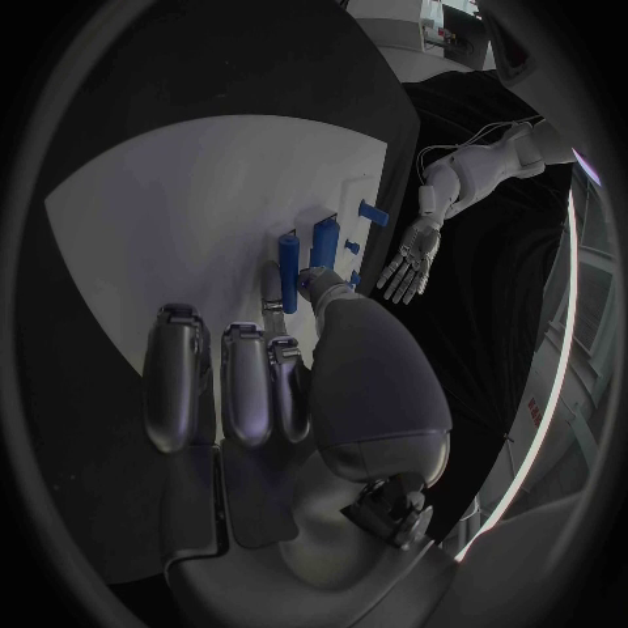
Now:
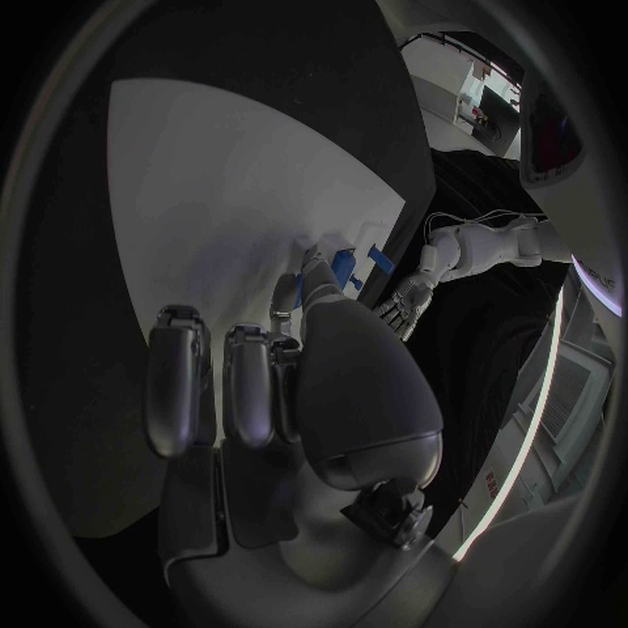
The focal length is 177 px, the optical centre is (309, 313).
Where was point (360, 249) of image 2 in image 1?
[346, 211]
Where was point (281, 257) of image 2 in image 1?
[259, 254]
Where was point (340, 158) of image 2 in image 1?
[294, 128]
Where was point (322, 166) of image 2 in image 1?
[274, 145]
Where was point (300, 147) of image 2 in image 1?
[241, 138]
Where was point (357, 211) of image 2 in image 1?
[333, 174]
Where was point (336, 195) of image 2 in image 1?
[302, 167]
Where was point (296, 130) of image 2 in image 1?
[230, 123]
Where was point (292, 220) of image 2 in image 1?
[258, 214]
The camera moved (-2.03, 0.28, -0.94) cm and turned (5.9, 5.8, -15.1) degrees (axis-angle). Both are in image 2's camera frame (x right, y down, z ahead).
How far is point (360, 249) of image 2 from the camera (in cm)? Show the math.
Same point in image 1: (346, 211)
Lens distortion: too large to triangulate
Depth ≈ 24.0 cm
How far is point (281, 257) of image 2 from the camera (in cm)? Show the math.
Same point in image 1: (259, 254)
Lens distortion: too large to triangulate
Depth ≈ 13.8 cm
